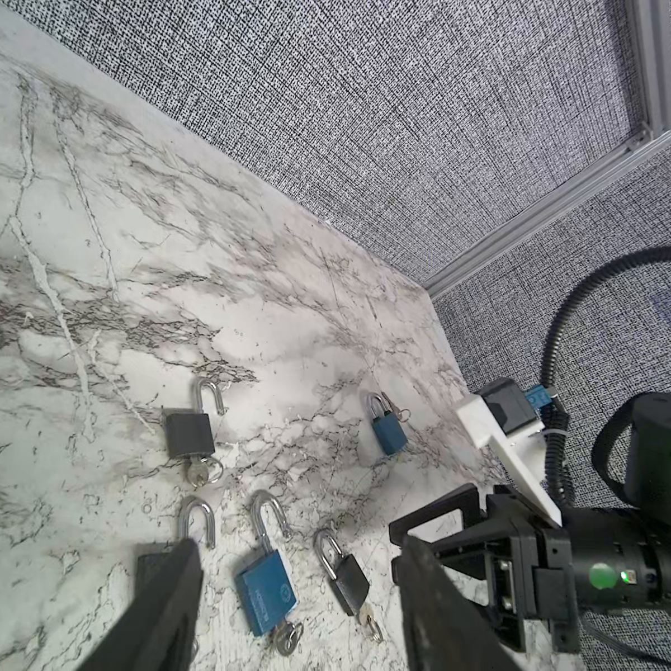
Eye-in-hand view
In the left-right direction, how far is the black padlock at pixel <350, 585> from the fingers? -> 44 millimetres right.
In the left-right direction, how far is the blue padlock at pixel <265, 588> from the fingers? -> 20 millimetres left.
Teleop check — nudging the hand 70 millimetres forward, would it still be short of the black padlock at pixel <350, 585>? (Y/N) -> Y.
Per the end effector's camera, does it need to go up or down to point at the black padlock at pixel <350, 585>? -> Down.
